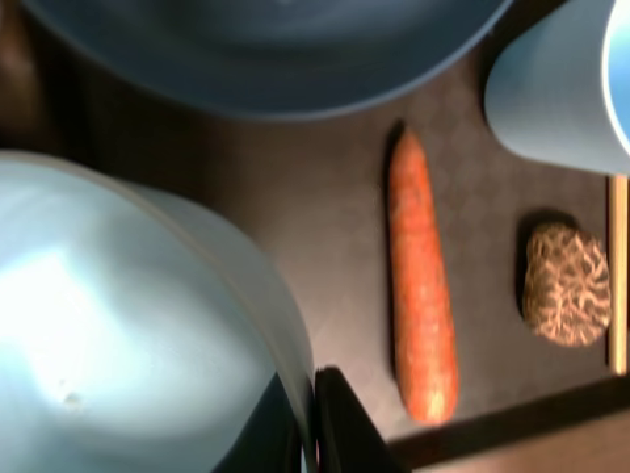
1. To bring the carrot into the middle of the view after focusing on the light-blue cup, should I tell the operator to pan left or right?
left
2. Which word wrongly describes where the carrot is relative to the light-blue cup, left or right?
right
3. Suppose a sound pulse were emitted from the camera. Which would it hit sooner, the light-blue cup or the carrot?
the light-blue cup
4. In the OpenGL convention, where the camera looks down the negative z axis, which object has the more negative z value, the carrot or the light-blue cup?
the carrot
